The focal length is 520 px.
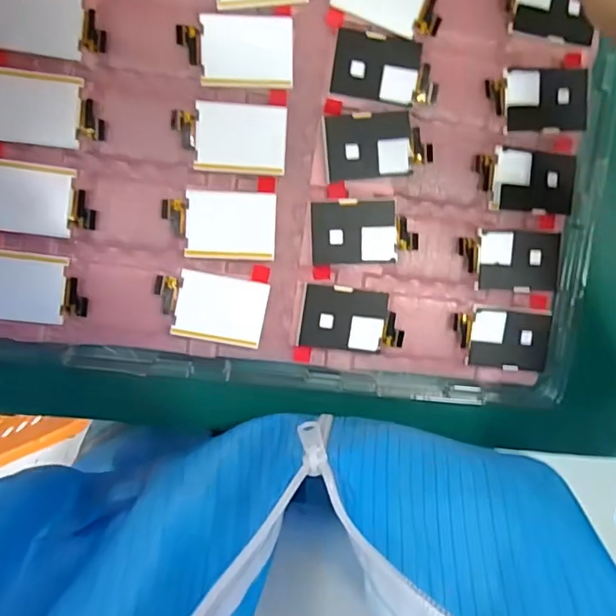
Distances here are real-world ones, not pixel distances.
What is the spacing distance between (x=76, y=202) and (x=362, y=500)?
207mm

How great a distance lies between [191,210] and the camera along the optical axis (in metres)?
0.266

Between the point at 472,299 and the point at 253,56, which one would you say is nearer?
the point at 253,56

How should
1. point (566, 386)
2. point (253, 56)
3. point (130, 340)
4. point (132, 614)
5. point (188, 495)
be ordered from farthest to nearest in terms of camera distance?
point (566, 386) > point (130, 340) > point (253, 56) > point (188, 495) > point (132, 614)

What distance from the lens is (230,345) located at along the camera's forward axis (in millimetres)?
288

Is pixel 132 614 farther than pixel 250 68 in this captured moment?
No

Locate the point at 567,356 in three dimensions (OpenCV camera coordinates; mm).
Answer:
(156, 28, 321)

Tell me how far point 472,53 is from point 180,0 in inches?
6.13

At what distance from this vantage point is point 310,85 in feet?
0.864

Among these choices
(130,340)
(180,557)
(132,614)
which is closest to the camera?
(132,614)

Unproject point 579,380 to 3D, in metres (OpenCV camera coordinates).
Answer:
(0.162, 0.041, 0.320)

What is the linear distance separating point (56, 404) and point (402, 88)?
0.852 ft

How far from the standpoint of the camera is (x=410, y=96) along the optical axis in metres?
0.267

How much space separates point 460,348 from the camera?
0.304 metres

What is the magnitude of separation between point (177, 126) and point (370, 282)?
0.133 m

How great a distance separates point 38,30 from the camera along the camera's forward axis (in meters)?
0.234

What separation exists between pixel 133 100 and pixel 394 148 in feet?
0.449

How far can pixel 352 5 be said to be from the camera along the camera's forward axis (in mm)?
255

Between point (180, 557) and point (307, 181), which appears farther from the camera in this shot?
point (307, 181)

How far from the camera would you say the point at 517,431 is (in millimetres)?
333

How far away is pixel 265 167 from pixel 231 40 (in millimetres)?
66

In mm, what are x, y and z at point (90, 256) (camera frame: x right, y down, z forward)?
(-111, -27, 265)

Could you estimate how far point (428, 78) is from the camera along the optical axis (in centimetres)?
26.7
